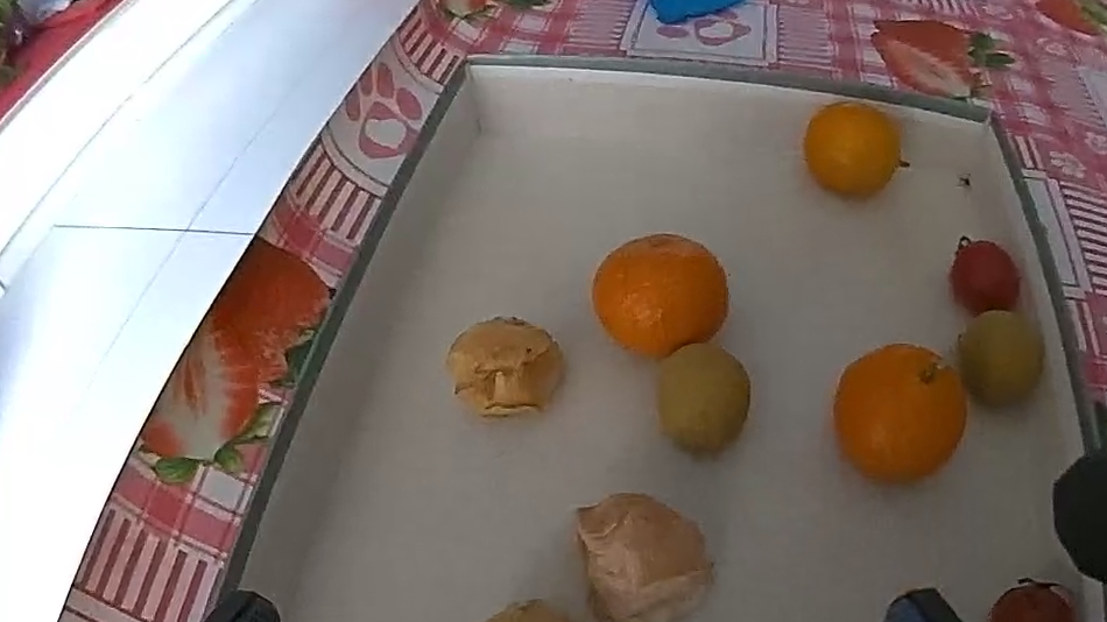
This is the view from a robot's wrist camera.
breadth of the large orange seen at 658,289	3.7 cm
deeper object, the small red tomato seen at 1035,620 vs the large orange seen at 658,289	the large orange
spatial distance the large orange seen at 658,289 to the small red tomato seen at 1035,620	13.0 cm
